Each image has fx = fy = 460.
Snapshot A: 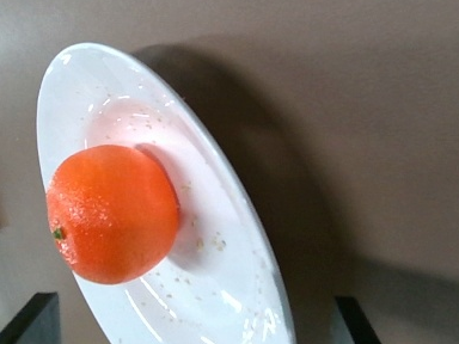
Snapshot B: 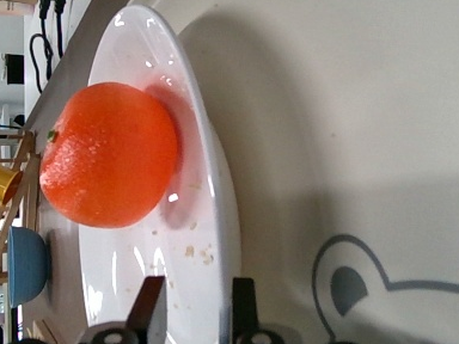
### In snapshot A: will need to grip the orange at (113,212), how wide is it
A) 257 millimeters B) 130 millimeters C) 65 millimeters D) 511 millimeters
C)

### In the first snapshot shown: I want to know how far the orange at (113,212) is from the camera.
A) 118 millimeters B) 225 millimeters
B)

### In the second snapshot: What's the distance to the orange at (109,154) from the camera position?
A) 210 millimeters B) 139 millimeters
A)

